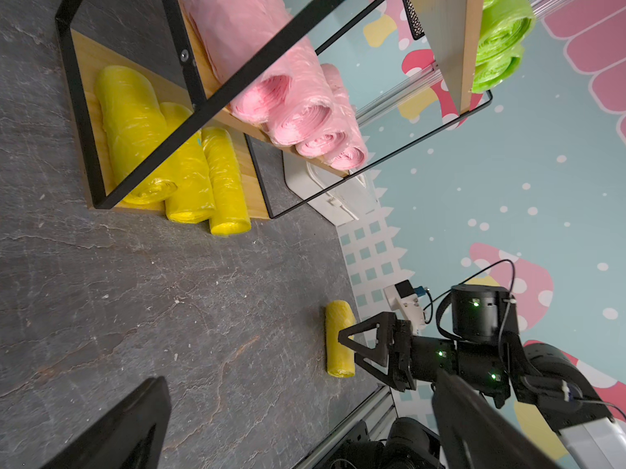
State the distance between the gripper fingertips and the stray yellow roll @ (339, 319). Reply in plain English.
Roughly 44.8 centimeters.
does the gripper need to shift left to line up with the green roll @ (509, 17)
No
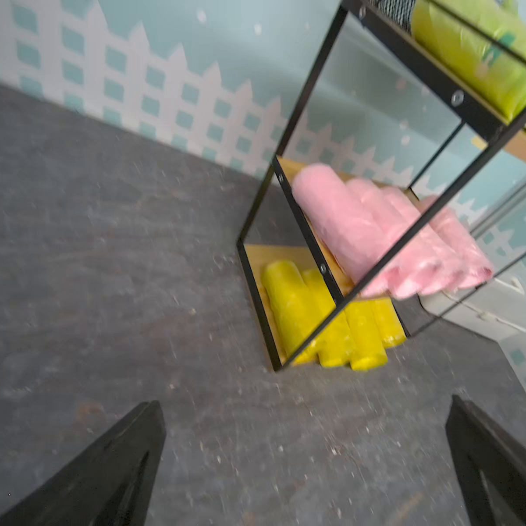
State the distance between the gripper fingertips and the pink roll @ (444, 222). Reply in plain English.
Roughly 37.8 centimeters.
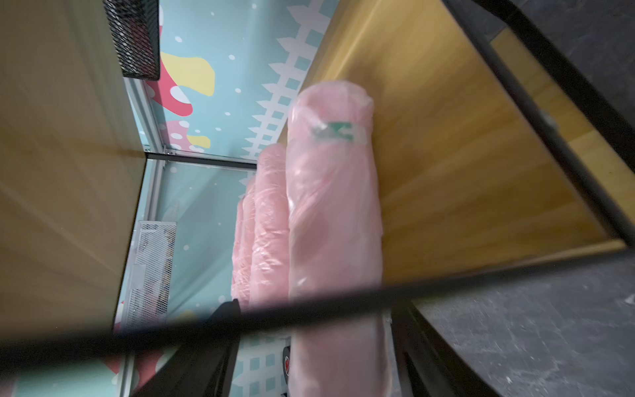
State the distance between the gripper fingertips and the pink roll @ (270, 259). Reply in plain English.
Roughly 6.6 centimeters.
